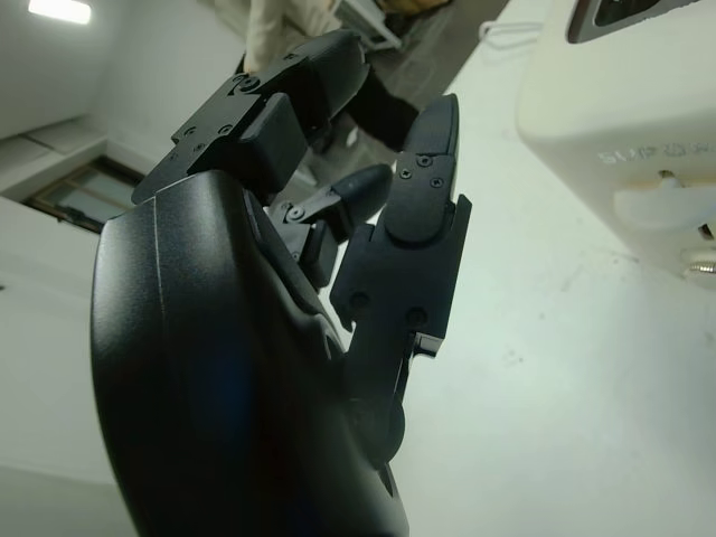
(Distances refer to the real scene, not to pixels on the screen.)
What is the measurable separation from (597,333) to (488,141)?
6.61 inches

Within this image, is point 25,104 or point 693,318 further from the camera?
point 25,104

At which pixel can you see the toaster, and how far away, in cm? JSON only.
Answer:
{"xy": [638, 134], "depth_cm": 7.9}

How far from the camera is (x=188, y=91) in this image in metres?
2.06

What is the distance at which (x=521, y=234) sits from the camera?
215 millimetres

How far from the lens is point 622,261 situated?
0.17 m

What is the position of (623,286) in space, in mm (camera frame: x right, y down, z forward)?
(134, 13, 162)

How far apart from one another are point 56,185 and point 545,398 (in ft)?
8.15

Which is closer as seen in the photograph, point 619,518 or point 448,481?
point 619,518

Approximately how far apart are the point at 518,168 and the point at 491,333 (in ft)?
0.39

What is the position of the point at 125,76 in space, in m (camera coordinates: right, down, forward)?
(-1.358, -1.113, 2.000)

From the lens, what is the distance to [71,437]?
3.704ft

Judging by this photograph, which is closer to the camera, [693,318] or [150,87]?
[693,318]

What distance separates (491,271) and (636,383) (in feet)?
0.32

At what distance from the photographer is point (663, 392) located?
136 millimetres

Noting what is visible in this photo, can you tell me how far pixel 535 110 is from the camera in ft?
0.33

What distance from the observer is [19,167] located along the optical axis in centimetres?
168.9

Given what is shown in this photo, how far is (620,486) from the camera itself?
0.446 feet
